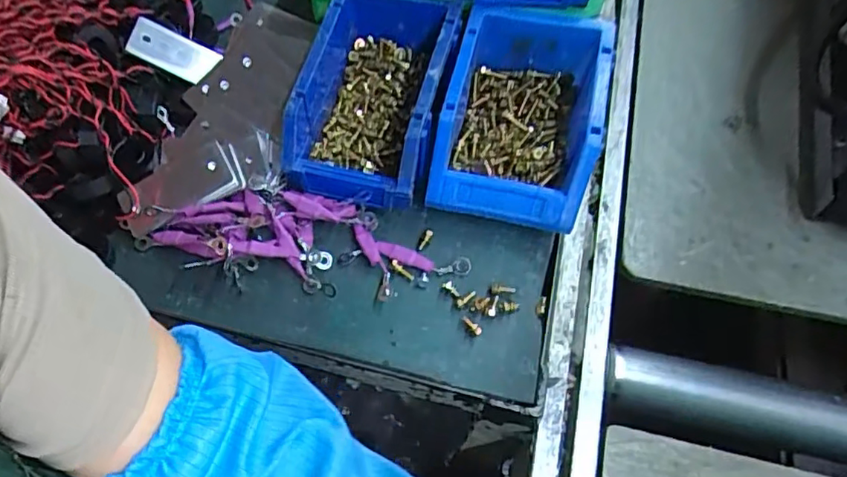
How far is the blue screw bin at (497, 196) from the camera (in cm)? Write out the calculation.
Opposite edges: (541, 11), (500, 221)
True size ≈ 16.4 cm
Size in pixels = √((541 − 500)² + (221 − 11)²) = 214 px
Focal length ≈ 570 px
Depth = focal length × true size / size in pixels = 570 × 16.4 / 214 = 43.7 cm
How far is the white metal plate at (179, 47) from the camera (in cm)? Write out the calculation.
Opposite edges: (131, 32), (211, 71)
True size ≈ 7.7 cm
Size in pixels = √((211 − 131)² + (71 − 32)²) = 89 px
Depth = focal length × true size / size in pixels = 570 × 7.7 / 89 = 49.3 cm
